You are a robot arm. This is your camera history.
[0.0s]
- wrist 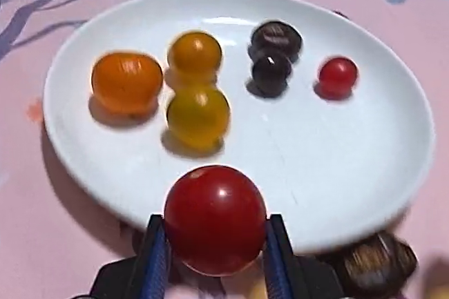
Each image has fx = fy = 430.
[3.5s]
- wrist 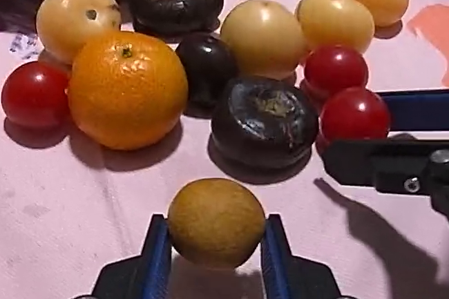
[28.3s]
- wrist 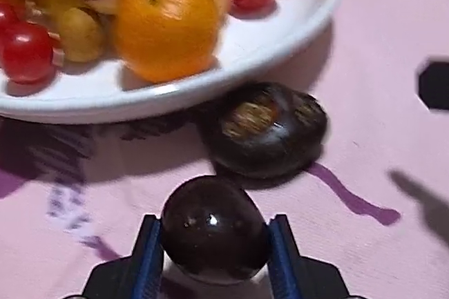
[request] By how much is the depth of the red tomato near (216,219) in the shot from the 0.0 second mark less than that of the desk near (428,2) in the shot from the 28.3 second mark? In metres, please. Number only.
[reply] 0.156
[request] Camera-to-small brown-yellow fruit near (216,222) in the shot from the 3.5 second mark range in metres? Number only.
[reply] 0.107
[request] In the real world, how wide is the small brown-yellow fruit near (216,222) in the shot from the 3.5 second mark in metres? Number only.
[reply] 0.026
